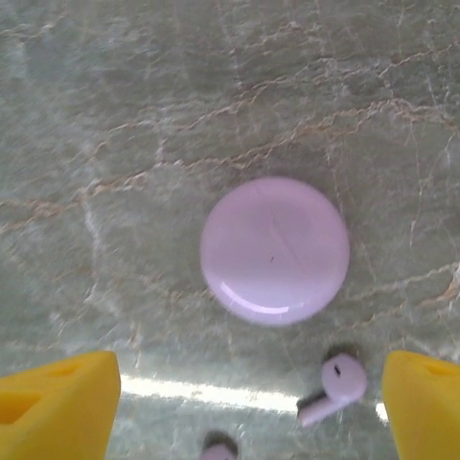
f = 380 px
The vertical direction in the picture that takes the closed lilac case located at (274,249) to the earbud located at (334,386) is down.
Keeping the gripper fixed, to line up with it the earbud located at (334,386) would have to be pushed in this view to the left.
